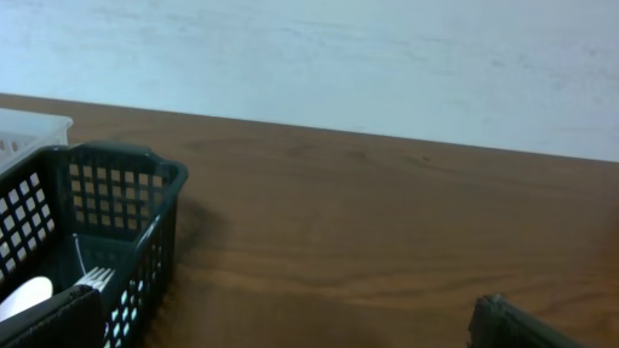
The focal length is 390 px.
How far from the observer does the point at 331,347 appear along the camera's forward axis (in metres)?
0.281

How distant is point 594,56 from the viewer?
0.550 m

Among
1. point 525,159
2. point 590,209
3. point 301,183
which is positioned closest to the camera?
point 301,183

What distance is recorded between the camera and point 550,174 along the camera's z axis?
0.573 m

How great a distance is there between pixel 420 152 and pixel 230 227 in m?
0.326

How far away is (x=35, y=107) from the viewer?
559mm

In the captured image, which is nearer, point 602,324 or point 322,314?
point 322,314

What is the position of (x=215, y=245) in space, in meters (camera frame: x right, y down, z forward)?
(-0.087, 0.066, 0.355)

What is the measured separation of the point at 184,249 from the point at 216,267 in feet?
0.122

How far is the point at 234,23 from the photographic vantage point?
1.738 ft

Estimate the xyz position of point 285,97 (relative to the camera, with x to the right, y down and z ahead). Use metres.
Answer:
(-0.037, -0.113, 0.585)

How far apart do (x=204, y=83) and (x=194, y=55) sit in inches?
1.65

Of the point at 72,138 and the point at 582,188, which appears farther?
the point at 582,188

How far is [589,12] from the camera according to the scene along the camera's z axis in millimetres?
522

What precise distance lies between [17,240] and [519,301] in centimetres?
40.7

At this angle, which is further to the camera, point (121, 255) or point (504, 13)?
point (504, 13)

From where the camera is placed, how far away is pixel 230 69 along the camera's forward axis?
563mm

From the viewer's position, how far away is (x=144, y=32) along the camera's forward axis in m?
0.536

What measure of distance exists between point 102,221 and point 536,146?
60.5cm

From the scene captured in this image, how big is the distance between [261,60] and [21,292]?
40.5cm

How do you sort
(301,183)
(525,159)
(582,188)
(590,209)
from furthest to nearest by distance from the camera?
1. (525,159)
2. (582,188)
3. (590,209)
4. (301,183)

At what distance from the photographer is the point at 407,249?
389 mm

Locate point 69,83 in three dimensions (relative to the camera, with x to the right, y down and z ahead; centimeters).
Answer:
(-36.7, -13.9, 57.6)
